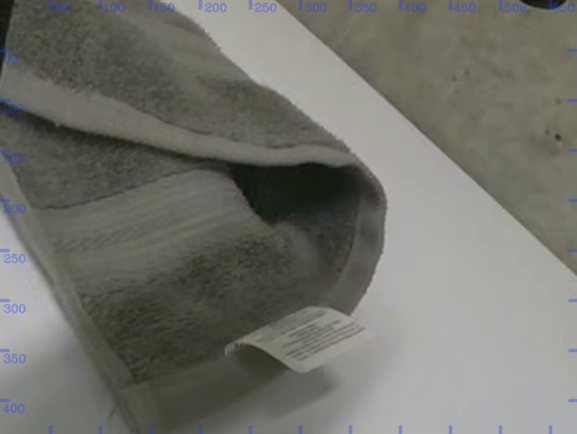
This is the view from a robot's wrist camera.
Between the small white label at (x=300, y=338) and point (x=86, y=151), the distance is 115mm.
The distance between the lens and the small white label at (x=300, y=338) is 286mm.
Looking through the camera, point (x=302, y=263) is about 325mm away.
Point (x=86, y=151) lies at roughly 303mm from the camera.
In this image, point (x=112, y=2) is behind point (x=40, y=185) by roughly 72mm.
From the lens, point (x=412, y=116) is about 671mm away.
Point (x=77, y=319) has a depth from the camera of 264mm.
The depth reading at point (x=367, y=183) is 321mm.
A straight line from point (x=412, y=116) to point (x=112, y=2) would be 369mm long.
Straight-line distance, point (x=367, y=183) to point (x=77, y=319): 134mm.
